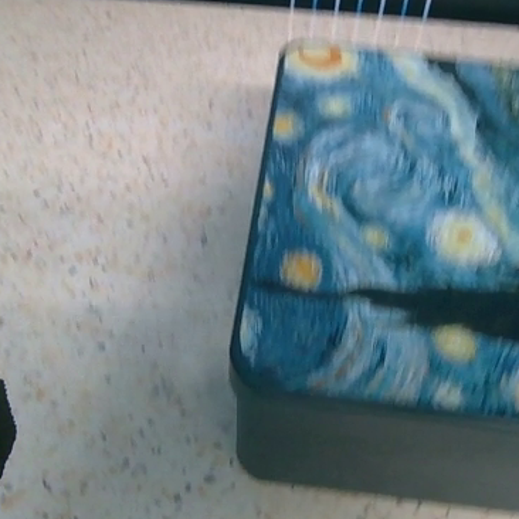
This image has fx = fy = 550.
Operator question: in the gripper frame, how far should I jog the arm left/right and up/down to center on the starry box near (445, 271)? It's 5.2 centimeters to the right and 2.2 centimeters down.
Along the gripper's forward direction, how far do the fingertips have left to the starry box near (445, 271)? 7.7 centimeters or so.
